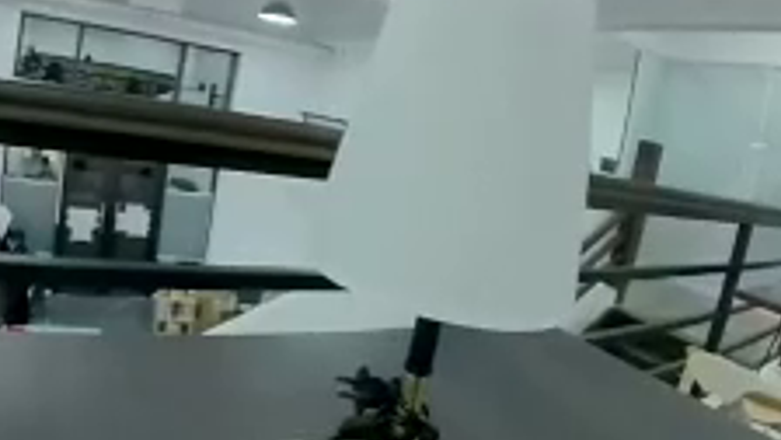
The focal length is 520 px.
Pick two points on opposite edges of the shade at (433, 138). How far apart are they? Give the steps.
Actual size ≈ 12.1 cm
Endpoints: (350, 130), (586, 153)
Size in the image = sqrt((586 - 350)^2 + (153 - 130)^2) = 237 px
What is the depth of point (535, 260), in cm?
23.5
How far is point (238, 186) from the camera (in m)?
8.13
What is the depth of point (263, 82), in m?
7.72
